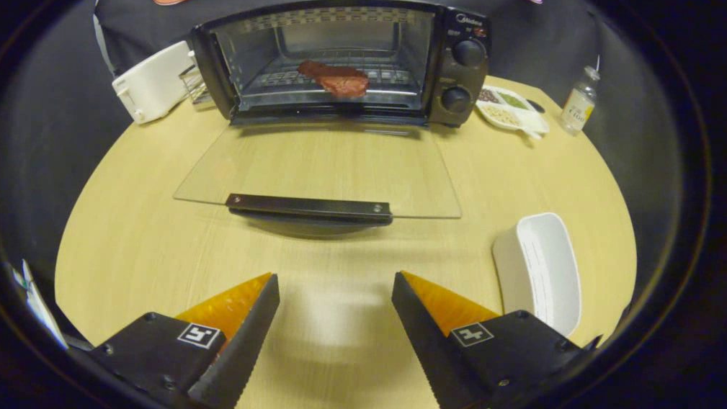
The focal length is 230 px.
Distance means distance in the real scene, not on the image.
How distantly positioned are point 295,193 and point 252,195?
0.166ft

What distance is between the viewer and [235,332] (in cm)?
7.6

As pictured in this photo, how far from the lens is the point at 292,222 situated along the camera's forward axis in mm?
190

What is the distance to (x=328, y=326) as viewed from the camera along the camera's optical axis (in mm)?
157

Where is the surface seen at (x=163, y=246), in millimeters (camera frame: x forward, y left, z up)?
(182, 218, -61)

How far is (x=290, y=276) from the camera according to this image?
0.591 feet

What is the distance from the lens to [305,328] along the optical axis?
0.506 ft

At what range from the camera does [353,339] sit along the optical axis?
0.495ft

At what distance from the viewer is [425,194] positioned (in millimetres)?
234

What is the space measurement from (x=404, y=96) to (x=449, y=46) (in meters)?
0.112

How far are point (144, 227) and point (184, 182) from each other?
92mm

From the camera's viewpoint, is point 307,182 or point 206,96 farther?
point 206,96

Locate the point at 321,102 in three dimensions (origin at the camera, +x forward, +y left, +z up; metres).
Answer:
(0.266, 0.051, 0.149)

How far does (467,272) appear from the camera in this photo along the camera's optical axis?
0.184 metres

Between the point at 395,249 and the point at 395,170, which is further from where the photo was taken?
the point at 395,170

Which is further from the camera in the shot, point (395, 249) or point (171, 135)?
point (171, 135)

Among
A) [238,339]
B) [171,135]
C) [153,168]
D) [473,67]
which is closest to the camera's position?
[238,339]

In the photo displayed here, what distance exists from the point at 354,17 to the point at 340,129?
0.186 m

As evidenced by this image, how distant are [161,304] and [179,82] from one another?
1.733ft

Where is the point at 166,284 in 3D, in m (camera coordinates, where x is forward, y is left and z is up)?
(0.157, 0.196, -0.102)

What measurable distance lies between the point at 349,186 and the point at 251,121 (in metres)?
0.173

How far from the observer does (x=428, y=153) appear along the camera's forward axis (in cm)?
27.3

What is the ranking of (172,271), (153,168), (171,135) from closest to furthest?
(172,271), (153,168), (171,135)
